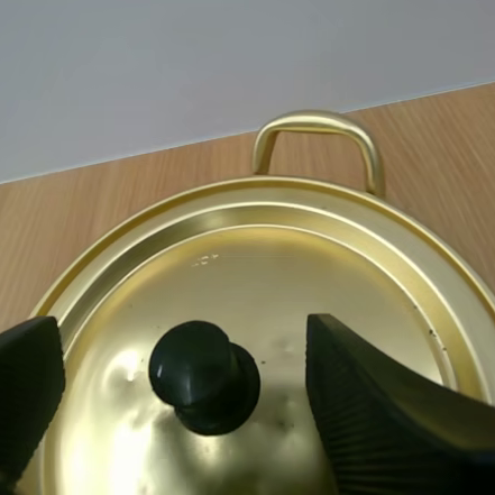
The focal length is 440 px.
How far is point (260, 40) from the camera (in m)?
0.255
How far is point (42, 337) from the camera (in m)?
0.104
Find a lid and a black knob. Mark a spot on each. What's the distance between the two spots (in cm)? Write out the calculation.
Lid: at (250, 254), depth ≈ 16.5 cm
Black knob: at (203, 374), depth ≈ 11.0 cm
Difference in the image plane ≈ 3.0 cm
Depth difference = 16.5 - 11.0 = 5.5 cm
Distance = sqrt(difference in the image plane^2 + depth difference^2) = sqrt(3.0^2 + 5.5^2) = 6.3 cm
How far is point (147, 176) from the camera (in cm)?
31.2
